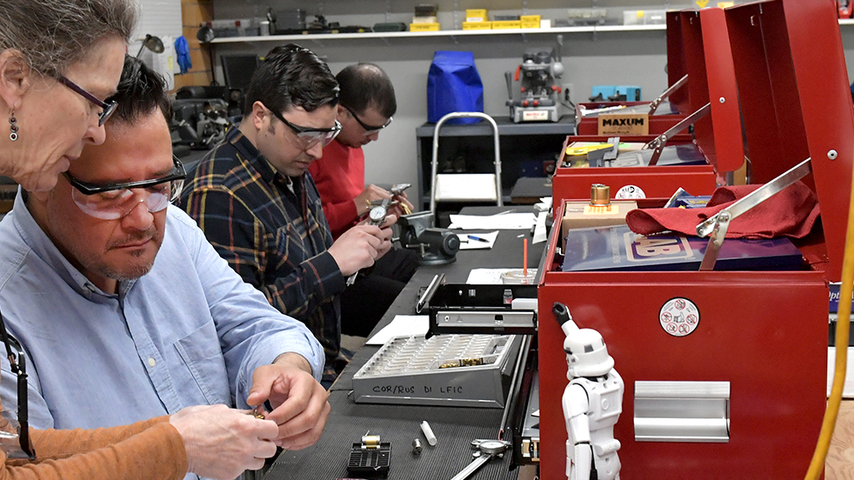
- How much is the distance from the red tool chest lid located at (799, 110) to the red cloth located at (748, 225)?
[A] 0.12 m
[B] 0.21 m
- A
